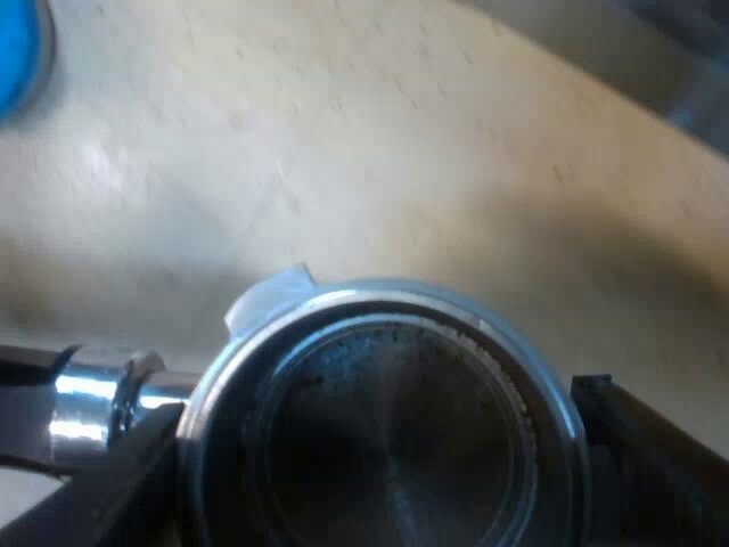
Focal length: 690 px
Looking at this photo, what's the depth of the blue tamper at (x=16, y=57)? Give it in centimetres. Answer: ~17.2 centimetres
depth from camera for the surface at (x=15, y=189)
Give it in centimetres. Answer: ~19.1 centimetres
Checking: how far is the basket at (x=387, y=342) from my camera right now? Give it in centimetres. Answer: ~11.4 centimetres
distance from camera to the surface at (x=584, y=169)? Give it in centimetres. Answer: ~15.9 centimetres
